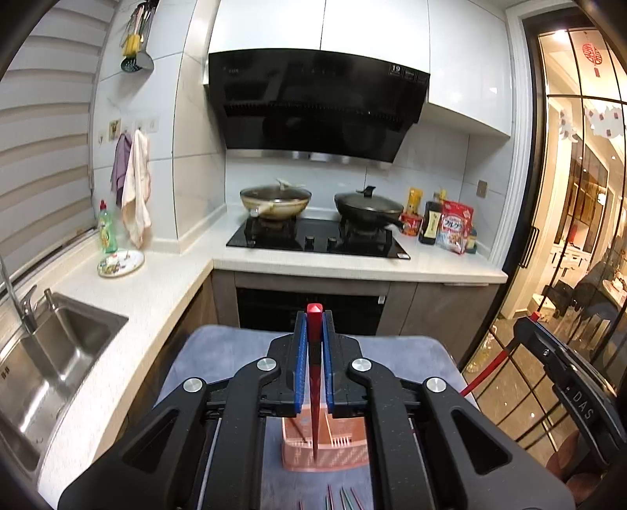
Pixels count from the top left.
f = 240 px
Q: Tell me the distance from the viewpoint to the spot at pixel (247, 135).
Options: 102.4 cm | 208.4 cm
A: 102.4 cm
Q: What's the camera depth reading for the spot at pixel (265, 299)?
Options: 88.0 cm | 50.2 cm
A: 88.0 cm
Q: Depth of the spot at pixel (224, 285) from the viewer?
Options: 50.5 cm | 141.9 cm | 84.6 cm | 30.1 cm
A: 84.6 cm
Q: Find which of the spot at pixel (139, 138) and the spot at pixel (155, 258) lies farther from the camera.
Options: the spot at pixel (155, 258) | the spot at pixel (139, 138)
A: the spot at pixel (155, 258)
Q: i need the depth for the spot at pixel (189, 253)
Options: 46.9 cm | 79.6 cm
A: 79.6 cm
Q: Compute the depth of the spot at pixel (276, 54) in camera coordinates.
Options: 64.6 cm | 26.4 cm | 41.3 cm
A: 64.6 cm
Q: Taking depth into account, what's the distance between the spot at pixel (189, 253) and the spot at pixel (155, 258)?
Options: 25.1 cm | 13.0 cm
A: 13.0 cm
